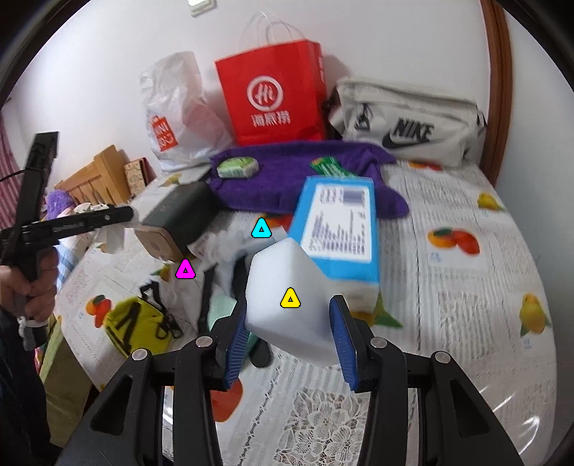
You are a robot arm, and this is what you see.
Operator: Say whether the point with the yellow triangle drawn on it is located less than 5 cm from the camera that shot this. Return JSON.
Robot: {"answer": false}
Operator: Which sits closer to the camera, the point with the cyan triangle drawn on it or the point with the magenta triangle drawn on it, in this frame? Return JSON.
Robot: {"answer": "point with the magenta triangle drawn on it"}
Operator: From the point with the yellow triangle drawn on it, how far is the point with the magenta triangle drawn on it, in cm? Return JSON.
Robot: {"answer_cm": 20.8}
